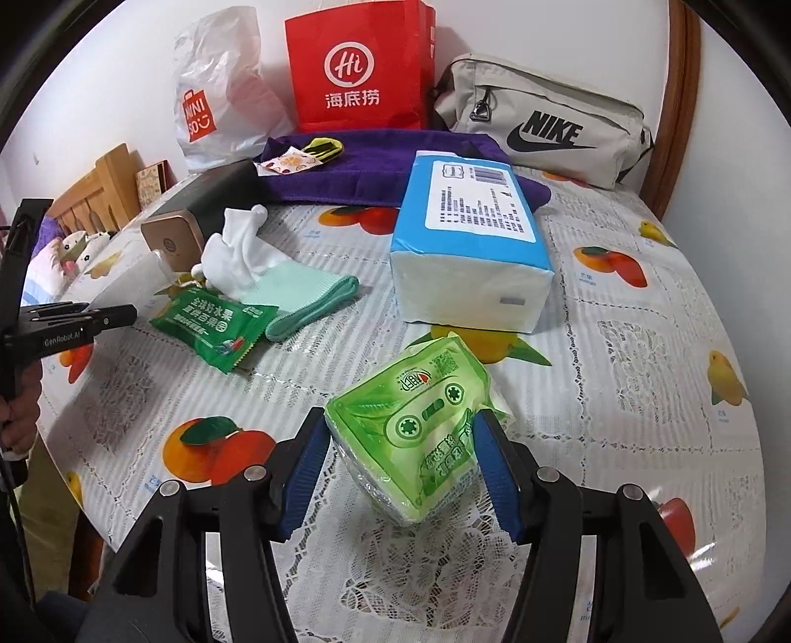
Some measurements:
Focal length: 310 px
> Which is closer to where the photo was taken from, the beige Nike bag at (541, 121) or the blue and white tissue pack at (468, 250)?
blue and white tissue pack
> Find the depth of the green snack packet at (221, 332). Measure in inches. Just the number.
6.9
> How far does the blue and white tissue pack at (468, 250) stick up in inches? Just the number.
2.4
